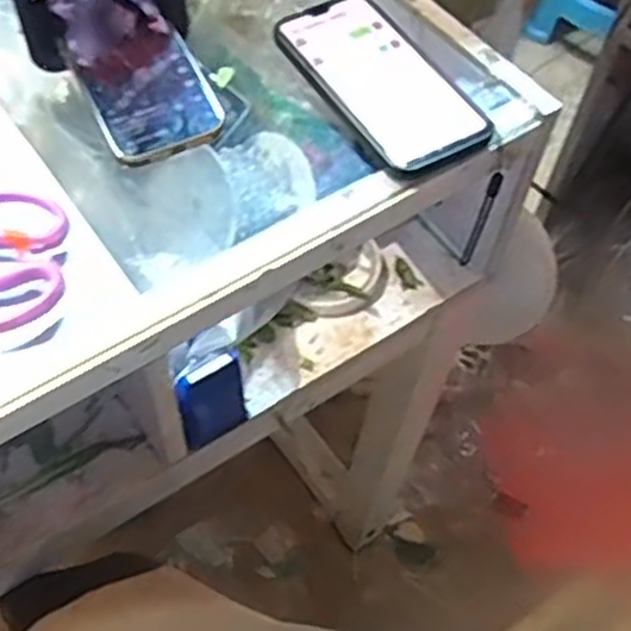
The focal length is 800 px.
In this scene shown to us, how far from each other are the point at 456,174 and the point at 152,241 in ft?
0.66

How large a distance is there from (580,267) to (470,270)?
0.45 meters

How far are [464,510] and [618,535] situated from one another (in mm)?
214

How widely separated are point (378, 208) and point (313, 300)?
0.16m

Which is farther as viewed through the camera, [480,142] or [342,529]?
[342,529]

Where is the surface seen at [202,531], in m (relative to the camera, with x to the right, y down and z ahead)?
(-0.157, 0.302, 1.090)

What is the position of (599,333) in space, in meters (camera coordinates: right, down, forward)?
(0.373, 0.027, 1.088)

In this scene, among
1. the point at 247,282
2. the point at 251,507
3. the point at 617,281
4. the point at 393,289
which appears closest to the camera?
the point at 247,282

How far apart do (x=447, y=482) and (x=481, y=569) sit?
133mm

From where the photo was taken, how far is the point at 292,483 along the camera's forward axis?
1.17 metres

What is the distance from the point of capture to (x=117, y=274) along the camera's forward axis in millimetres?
450

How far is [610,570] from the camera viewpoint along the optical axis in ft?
3.74

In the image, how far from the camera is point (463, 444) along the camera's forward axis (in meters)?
1.23

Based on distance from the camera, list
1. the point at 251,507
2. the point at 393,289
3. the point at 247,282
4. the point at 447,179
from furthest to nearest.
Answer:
the point at 251,507
the point at 393,289
the point at 447,179
the point at 247,282

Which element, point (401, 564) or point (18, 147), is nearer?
point (18, 147)

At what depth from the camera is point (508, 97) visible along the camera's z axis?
0.54m

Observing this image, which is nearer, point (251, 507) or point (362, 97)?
point (362, 97)

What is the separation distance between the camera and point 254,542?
3.653 feet

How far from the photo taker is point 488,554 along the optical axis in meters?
1.15

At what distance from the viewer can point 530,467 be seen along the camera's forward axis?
120.9cm

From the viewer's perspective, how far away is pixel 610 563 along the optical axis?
1.14m

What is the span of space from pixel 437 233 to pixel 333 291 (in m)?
0.11

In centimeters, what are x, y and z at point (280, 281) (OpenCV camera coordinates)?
(-2.1, -1.9, 47.2)
